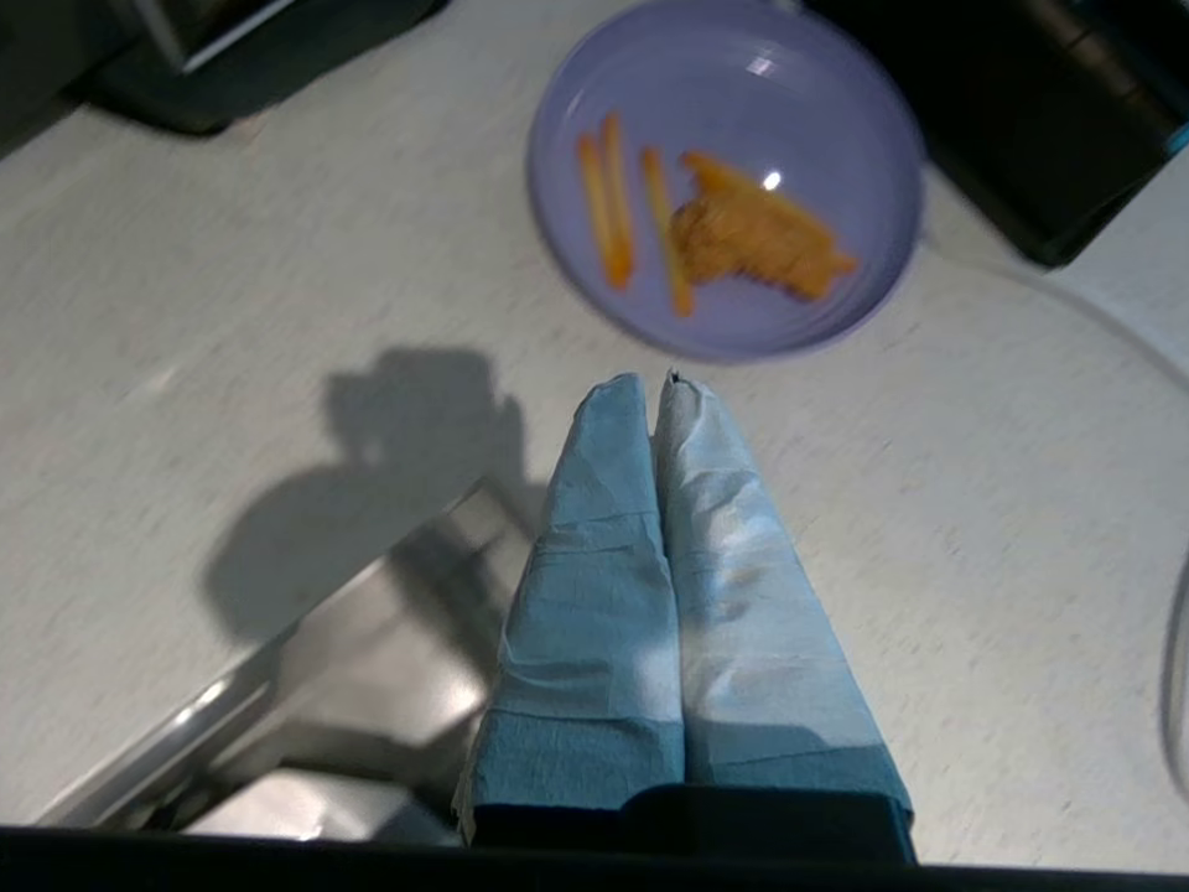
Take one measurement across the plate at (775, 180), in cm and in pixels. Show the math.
Actual size ≈ 19.5 cm
Edge pixels: (529, 180), (920, 180)
Apparent size = 920 - 529 = 391 px
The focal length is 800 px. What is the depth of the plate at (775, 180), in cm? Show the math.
Depth = focal length × actual size / apparent size = 800 × 19.5 / 391 = 39.9 cm
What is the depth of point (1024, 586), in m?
0.397
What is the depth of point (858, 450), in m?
0.399
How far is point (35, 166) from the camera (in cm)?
37.1
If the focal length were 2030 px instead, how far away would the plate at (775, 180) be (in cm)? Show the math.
Depth = focal length × actual size / apparent size = 2030 × 19.5 / 391 = 101.2 cm
